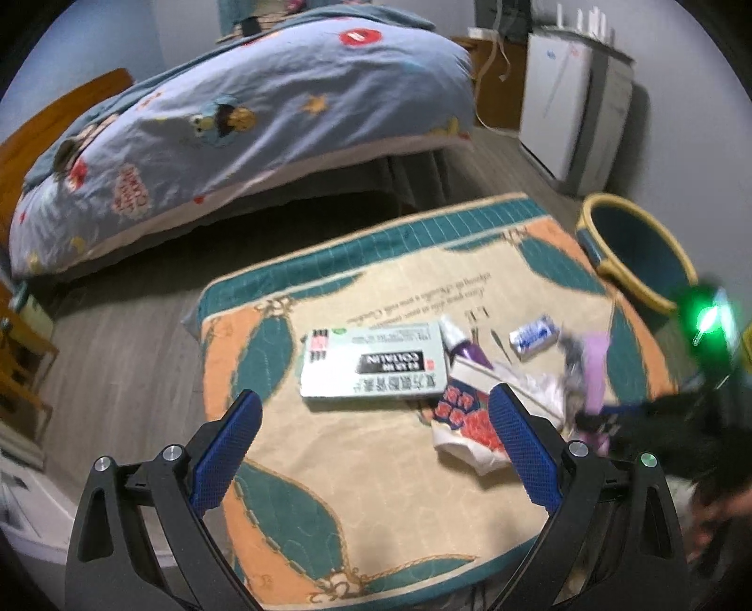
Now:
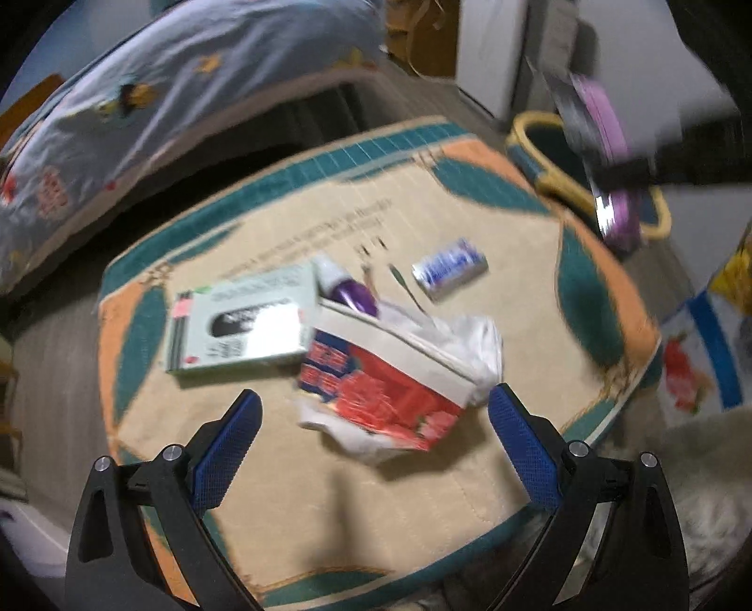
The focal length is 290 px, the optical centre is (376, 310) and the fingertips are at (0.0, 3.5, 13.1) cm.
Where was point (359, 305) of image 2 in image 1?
[476, 360]
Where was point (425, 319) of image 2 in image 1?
[521, 375]
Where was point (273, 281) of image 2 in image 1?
[407, 334]
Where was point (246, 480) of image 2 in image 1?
[370, 488]
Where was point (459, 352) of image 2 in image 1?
[543, 400]
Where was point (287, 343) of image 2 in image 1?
[422, 385]
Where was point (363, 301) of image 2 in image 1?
[479, 358]
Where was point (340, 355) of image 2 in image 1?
[469, 397]
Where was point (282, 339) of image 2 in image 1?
[418, 381]
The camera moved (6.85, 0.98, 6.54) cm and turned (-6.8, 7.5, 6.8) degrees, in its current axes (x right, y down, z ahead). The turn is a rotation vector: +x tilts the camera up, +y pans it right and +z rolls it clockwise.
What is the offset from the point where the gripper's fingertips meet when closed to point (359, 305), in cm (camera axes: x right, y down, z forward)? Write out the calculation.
Match in image 1: (476, 360)
Lens distortion: too large to triangulate
Estimated depth ≈ 18.6 cm
Right of the camera = (x - centre x) · depth / focal length = (359 - 376) · 18.6 / 290 = -1.1 cm
Down from the camera = (y - centre y) · depth / focal length = (305 - 310) · 18.6 / 290 = -0.3 cm
Offset = (right, down, depth) - fingertips = (-1.1, -0.3, 18.6) - (0.0, 3.5, 13.1) = (-1.1, -3.8, 5.5) cm
Would the fingertips close on that exact spot? no
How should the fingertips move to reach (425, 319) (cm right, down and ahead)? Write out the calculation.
Match in image 1: (521, 375)
Lens distortion: too large to triangulate
Estimated depth ≈ 16.9 cm
Right of the camera = (x - centre x) · depth / focal length = (425 - 376) · 16.9 / 290 = 2.9 cm
Down from the camera = (y - centre y) · depth / focal length = (319 - 310) · 16.9 / 290 = 0.5 cm
Offset = (right, down, depth) - fingertips = (2.9, 0.5, 16.9) - (0.0, 3.5, 13.1) = (2.9, -3.0, 3.8) cm
Would the fingertips close on that exact spot? no
